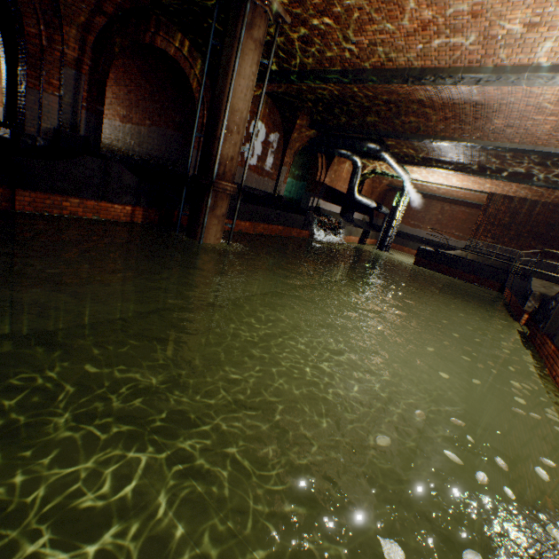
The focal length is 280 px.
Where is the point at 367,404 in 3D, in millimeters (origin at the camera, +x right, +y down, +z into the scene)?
(3013, 4260, 9740)

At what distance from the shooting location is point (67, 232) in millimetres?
6906

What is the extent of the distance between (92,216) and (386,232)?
1989 centimetres

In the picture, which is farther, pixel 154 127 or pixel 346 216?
pixel 346 216

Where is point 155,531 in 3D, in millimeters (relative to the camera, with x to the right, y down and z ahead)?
(-2114, 4311, 4860)

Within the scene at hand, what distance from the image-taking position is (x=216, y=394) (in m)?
8.39

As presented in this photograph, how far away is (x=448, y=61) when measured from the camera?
655 centimetres

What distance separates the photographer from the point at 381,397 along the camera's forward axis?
10.3m

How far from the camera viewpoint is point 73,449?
5.72 m

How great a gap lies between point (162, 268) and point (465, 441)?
10.5 m

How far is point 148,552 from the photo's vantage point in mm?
4599

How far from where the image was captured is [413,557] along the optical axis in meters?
5.02

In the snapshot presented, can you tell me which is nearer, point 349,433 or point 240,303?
point 349,433

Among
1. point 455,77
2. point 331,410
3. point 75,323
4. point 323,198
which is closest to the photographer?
point 455,77

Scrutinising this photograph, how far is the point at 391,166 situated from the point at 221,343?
563 inches

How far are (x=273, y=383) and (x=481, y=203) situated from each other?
903 inches

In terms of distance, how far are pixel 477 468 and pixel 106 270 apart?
35.1 ft

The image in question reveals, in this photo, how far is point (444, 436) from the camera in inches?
327

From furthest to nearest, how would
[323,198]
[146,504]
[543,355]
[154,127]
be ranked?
[323,198] > [154,127] > [543,355] > [146,504]

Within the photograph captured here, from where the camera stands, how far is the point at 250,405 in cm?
840

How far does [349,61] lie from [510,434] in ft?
31.7

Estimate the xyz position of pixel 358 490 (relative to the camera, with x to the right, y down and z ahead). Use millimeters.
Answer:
(1768, 4696, 6364)

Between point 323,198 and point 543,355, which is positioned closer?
point 543,355
